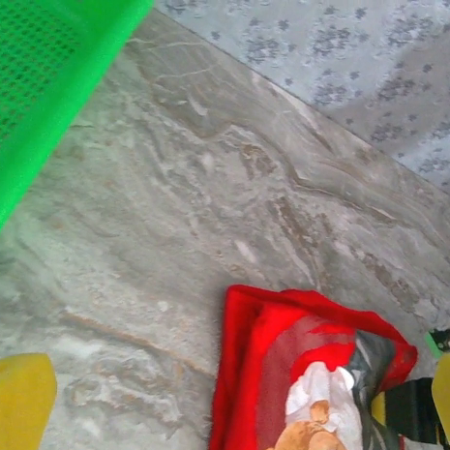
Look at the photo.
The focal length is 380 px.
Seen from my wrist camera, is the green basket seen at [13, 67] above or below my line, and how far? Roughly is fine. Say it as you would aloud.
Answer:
Sixty millimetres up
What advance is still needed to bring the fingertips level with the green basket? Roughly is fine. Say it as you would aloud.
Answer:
Three hundred five millimetres
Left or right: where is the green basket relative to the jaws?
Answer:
Left
